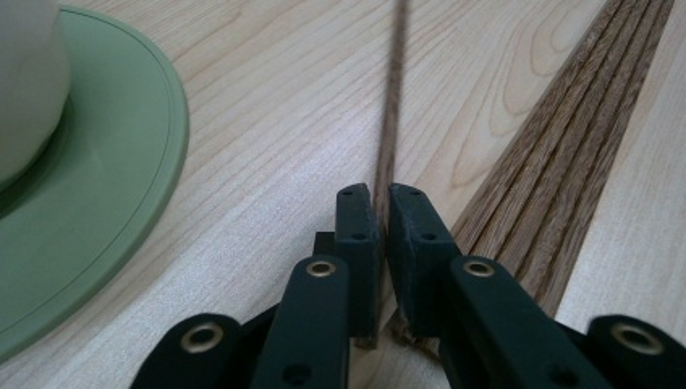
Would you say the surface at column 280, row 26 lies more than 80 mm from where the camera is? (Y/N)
Y

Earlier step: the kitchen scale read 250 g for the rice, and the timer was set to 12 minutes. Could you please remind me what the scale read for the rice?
250 g

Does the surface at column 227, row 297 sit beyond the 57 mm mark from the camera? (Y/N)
Y

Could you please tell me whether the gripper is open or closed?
The gripper is nearly closed, with its jaws around a thin brown stick.

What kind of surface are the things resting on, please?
A light wood-grain surface

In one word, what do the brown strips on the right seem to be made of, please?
Wood

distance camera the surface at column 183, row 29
About 160 mm

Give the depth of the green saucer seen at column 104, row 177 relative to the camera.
About 117 mm

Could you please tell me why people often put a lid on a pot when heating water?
A lid keeps heat in, so the water boils sooner.

